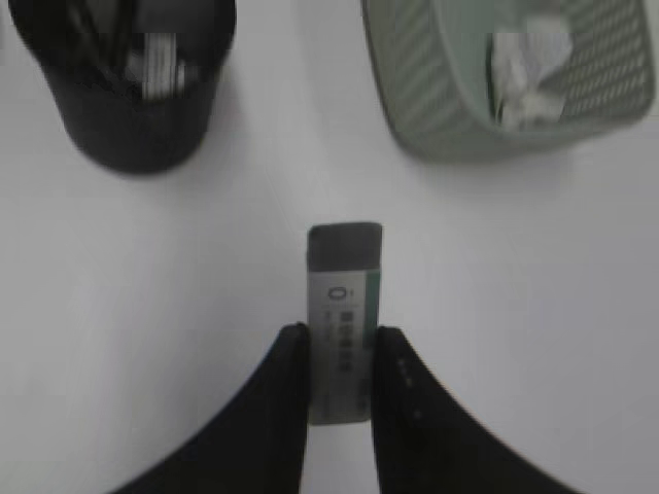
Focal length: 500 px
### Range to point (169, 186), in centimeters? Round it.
~29 centimeters

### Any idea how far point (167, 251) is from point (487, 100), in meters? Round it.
~0.25 meters

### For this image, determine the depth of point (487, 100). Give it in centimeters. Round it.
~37 centimeters

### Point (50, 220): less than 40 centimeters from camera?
yes

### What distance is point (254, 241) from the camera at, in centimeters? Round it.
~30 centimeters

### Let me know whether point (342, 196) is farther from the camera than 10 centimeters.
yes

